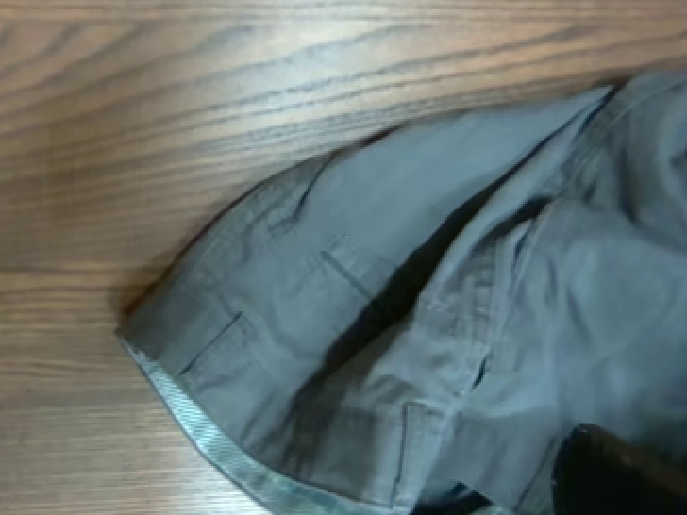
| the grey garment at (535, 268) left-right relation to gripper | right |
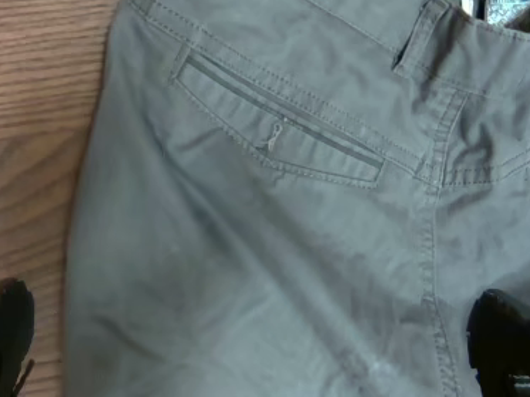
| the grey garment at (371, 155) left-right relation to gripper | right |
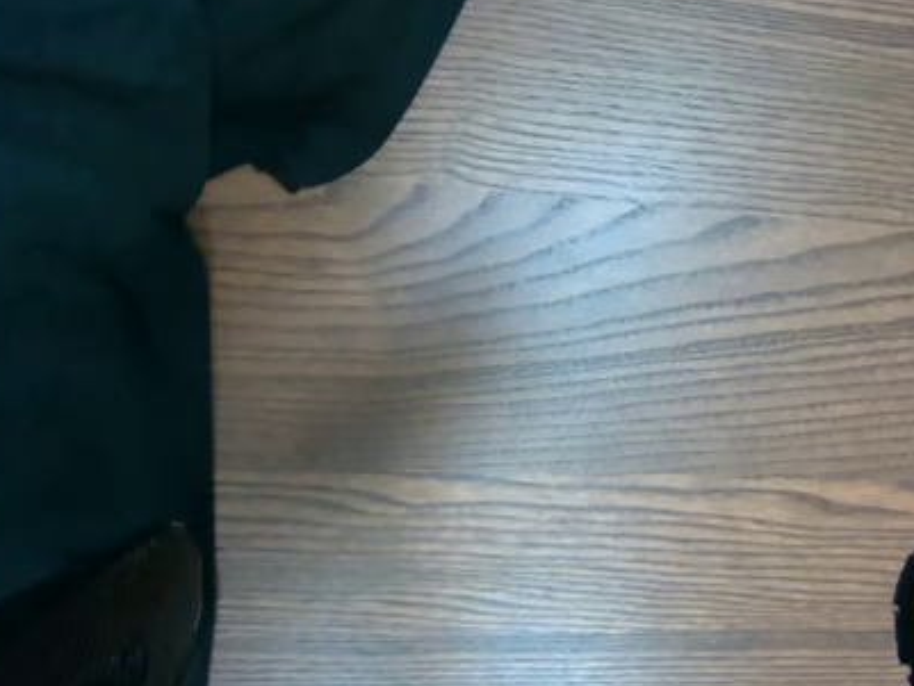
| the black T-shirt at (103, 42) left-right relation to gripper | left |
